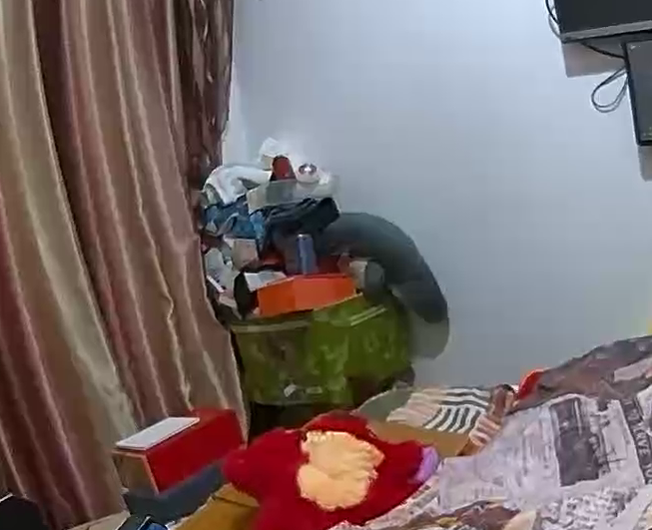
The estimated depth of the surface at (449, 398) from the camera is 131.7 centimeters.
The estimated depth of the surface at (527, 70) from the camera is 171.3 centimeters.
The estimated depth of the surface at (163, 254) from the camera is 203.4 centimeters.
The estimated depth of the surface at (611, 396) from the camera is 83.9 centimeters.
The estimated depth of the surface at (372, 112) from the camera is 209.7 centimeters.
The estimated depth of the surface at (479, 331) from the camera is 197.4 centimeters.
